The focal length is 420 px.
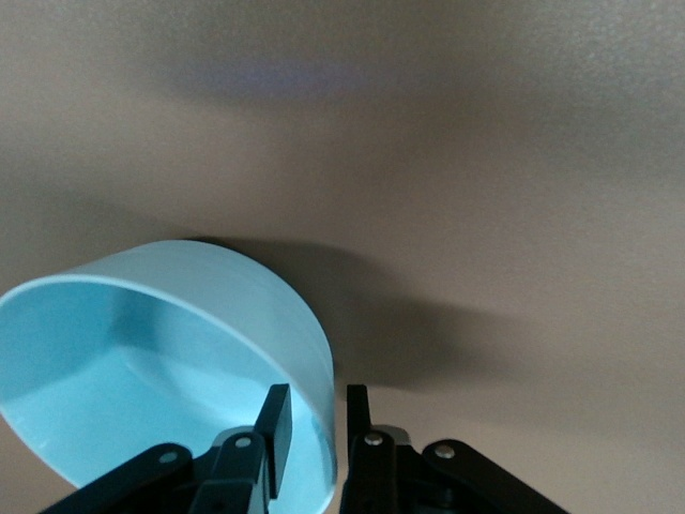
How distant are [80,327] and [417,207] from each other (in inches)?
5.34

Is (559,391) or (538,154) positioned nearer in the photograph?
(538,154)

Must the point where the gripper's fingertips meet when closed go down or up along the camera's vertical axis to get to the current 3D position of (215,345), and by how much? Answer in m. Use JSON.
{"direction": "up", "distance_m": 0.022}

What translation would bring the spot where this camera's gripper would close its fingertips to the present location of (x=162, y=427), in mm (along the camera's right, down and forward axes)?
(-70, 15, 17)

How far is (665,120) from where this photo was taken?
105mm

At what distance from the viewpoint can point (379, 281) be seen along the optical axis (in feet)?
0.477

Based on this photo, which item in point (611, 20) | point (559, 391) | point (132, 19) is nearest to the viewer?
point (611, 20)

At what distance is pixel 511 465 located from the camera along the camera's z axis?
17.7cm

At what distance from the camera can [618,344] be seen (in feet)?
0.453

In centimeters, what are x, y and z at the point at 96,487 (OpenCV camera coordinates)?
(-6.0, 5.5, 9.8)

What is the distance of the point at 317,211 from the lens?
0.138 m

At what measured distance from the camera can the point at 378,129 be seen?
12.1 centimetres

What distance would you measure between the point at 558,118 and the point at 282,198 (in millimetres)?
85

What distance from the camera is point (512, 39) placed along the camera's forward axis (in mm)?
103

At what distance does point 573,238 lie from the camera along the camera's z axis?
12.4cm

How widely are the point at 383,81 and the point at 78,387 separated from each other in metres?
0.163

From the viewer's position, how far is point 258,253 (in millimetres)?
151

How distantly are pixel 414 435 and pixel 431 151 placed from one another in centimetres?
12.4

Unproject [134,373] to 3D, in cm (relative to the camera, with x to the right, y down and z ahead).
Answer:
(-9.4, 5.1, 18.3)

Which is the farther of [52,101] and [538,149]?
[52,101]

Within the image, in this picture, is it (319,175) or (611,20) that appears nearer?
(611,20)

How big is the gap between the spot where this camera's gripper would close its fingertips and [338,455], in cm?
4.8

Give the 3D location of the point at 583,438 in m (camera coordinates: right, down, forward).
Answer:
(0.094, 0.071, 0.161)

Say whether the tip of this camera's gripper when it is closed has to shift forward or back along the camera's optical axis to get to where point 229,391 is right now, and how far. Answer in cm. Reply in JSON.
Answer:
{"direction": "forward", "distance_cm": 2.5}

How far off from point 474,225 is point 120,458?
6.54 inches

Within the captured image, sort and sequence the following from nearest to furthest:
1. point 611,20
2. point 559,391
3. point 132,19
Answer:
point 611,20, point 132,19, point 559,391

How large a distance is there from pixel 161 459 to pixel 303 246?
7.6 centimetres
